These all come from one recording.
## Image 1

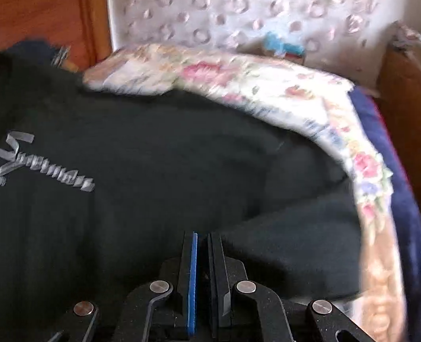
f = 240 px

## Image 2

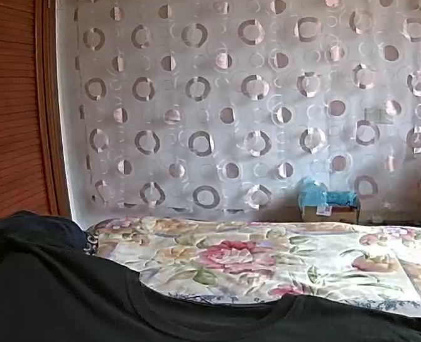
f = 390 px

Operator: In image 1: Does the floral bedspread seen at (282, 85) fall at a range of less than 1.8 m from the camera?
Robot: Yes
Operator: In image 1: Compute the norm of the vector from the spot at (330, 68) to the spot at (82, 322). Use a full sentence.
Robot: The Euclidean distance from the spot at (330, 68) to the spot at (82, 322) measures 2.25 m.
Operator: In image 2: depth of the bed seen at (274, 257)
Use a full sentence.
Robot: In camera coordinates, the bed seen at (274, 257) has a depth of 1.28 m.
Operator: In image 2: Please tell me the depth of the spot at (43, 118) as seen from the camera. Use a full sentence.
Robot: The range from the camera to the spot at (43, 118) is 1.43 m.
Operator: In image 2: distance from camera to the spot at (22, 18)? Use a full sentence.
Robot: The spot at (22, 18) sits 1.28 m from the camera.
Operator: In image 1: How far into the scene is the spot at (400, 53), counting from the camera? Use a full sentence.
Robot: Relative to the camera, the spot at (400, 53) sits at a depth of 1.39 m.
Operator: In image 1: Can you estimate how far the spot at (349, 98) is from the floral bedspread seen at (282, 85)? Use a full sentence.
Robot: The distance from the floral bedspread seen at (282, 85) to the spot at (349, 98) is 0.36 m.
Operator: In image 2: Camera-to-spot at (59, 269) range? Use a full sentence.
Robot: The camera sees the spot at (59, 269) at a depth of 0.48 m.
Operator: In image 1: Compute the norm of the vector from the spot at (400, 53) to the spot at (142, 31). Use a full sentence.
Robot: A string stretched from the spot at (400, 53) to the spot at (142, 31) would measure 2.16 m.
